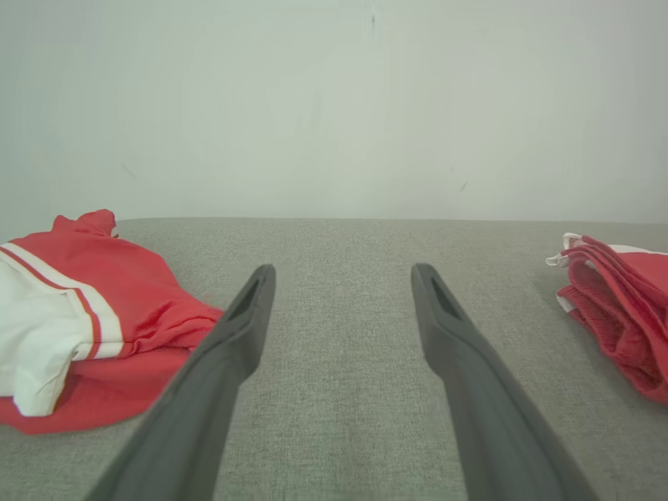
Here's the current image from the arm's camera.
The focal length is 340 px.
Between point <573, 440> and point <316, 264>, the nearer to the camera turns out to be point <573, 440>.
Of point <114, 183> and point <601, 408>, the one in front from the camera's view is point <601, 408>.
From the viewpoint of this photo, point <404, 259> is 0.350 m away.
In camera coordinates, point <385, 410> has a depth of 0.201 m.
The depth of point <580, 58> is 0.533 m.
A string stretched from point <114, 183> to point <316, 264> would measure 0.471 m.
